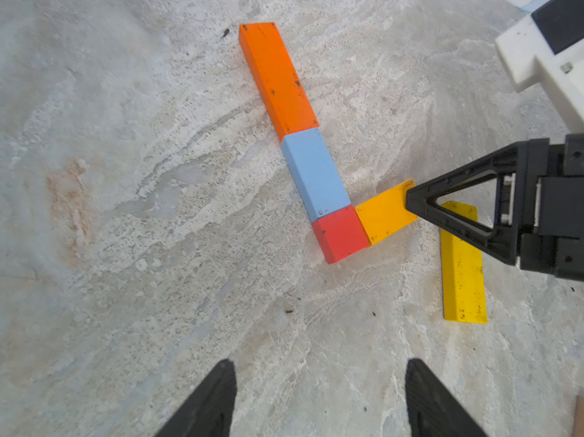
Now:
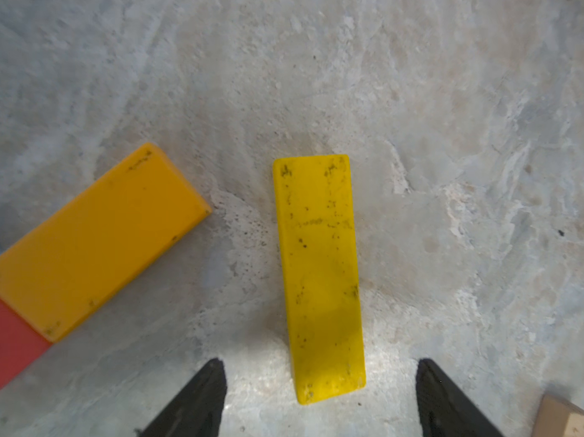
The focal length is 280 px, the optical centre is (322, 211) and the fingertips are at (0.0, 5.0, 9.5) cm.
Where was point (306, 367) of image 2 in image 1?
[461, 300]
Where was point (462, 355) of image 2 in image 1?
[527, 343]
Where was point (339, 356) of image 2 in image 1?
[475, 301]
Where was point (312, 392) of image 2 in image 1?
[464, 315]
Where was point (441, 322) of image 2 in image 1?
[514, 316]
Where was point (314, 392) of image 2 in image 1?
[464, 315]
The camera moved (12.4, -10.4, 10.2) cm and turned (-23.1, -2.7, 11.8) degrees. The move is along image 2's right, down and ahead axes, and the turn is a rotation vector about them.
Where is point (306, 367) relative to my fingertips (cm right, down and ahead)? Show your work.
Match in image 1: (461, 300)
Lens distortion: small
With the camera's turn undone = (461, 300) rotated by (23.1, 2.7, -11.8) degrees = (478, 154)
Parallax in y = 154 − 367 = -213 px
Pixels from centre = 154 − 211 = -57 px
Depth = (focal length × move down − pixels from centre × move ahead) / parallax = (280 × (-10.4) − (-57) × 10.2) / (-213) = (-2912 − (-581.4)) / (-213) = -2330.6 / (-213) = 10.9 cm
Right of the camera ≈ -0.6 cm
Down from the camera ≈ 5.7 cm
From the fingertips = (right, down, depth) − fingertips = (-0.6, 5.7, 10.9) − (0.0, 5.0, 9.5) = (-0.6, 0.7, 1.4) cm
Is that point where the fingertips would close? maybe
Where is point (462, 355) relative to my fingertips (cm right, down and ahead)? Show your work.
Match in image 1: (527, 343)
Lens distortion: small
With the camera's turn undone = (527, 343) rotated by (23.1, 2.7, -11.8) degrees = (543, 182)
Parallax in y = 182 − 355 = -173 px
Pixels from centre = 182 − 211 = -29 px
Depth = (focal length × move down − pixels from centre × move ahead) / parallax = (280 × (-10.4) − (-29) × 10.2) / (-173) = (-2912 − (-295.8)) / (-173) = -2616.2 / (-173) = 15.1 cm
Right of the camera ≈ 7.6 cm
Down from the camera ≈ 7.3 cm
From the fingertips = (right, down, depth) − fingertips = (7.6, 7.3, 15.1) − (0.0, 5.0, 9.5) = (7.6, 2.3, 5.6) cm
Is that point where the fingertips would close? no
